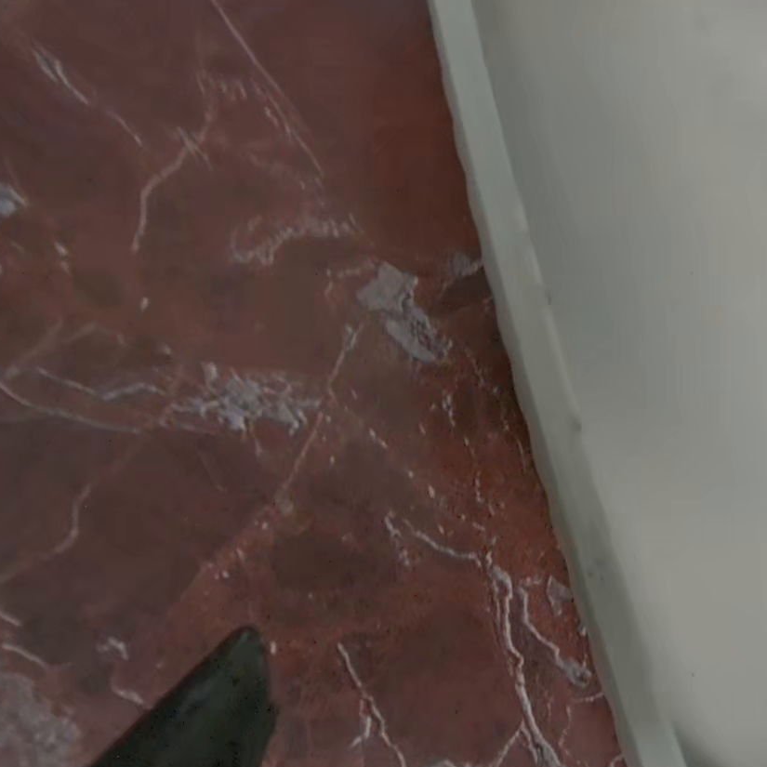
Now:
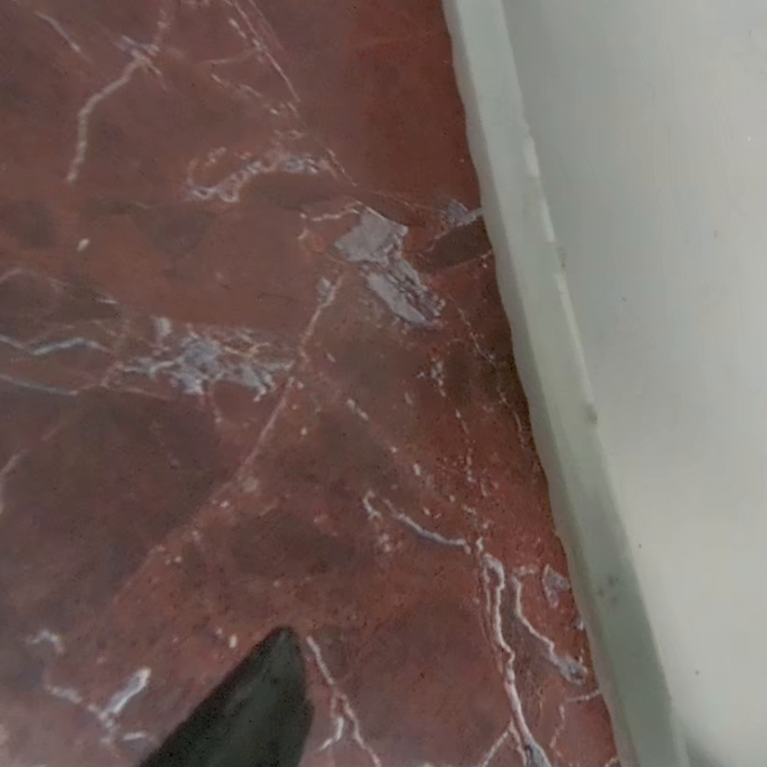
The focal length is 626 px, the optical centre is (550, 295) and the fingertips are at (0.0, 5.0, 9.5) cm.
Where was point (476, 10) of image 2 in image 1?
[470, 92]
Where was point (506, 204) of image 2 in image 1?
[501, 255]
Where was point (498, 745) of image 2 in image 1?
[511, 743]
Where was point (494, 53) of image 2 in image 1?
[486, 127]
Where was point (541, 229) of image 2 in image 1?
[530, 273]
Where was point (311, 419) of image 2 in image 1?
[338, 449]
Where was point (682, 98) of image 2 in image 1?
[657, 155]
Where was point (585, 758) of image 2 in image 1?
[591, 756]
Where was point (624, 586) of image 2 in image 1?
[608, 583]
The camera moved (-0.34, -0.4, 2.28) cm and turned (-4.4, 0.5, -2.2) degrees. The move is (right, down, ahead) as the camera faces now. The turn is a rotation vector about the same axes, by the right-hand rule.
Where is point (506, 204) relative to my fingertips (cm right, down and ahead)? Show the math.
Match in image 1: (501, 255)
Lens distortion: small
With the camera's turn undone = (501, 255) rotated by (4.4, -0.5, 2.2) degrees = (498, 204)
Parallax in x = 498 - 506 = -8 px, too small to triangulate
Depth by eye ≈ 10.9 cm
Right of the camera = (x - centre x) * depth / focal length = (506 - 550) * 10.9 / 626 = -0.8 cm
Down from the camera = (y - centre y) * depth / focal length = (204 - 295) * 10.9 / 626 = -1.6 cm
From the fingertips = (right, down, depth) - fingertips = (-0.8, -1.6, 10.9) - (0.0, 5.0, 9.5) = (-0.8, -6.6, 1.4) cm
Between the fingers? no
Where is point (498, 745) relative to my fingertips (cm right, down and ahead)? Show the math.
Match in image 1: (511, 743)
Lens distortion: small
With the camera's turn undone = (511, 743) rotated by (4.4, -0.5, 2.2) degrees = (492, 672)
Parallax in y = 672 - 745 = -73 px
Pixels from centre = 672 - 295 = 377 px
Depth = (focal length * move down - pixels from centre * move ahead) / parallax = (626 * (-0.4) - 377 * 2.28) / (-73) = (-250.4 - 859.56) / (-73) = -1109.96 / (-73) = 15.2 cm
Right of the camera ≈ -1.3 cm
Down from the camera ≈ 10.3 cm
From the fingertips = (right, down, depth) - fingertips = (-1.3, 10.3, 15.2) - (0.0, 5.0, 9.5) = (-1.3, 5.3, 5.7) cm
Between the fingers? no
